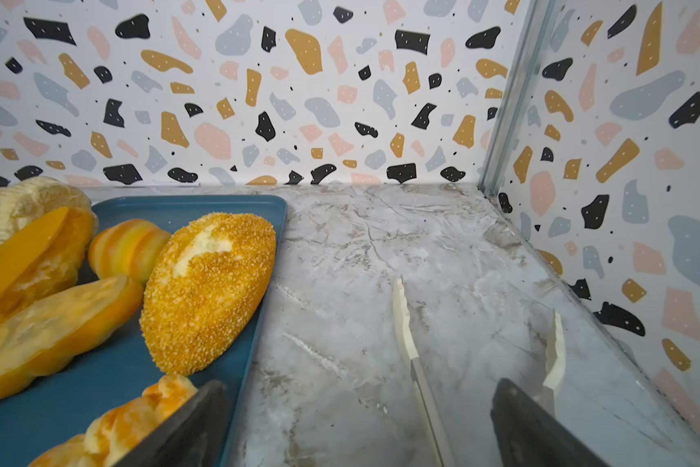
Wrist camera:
<question>Please estimate how far the blue tray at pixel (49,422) lies ahead of the gripper tips along its pointing axis. (Unit: centimeters) A rough figure will do.</question>
<answer>Approx. 5 cm.</answer>
<question>The blue tray sits on which side of the fingers, left or right?</question>
<answer>Left.</answer>
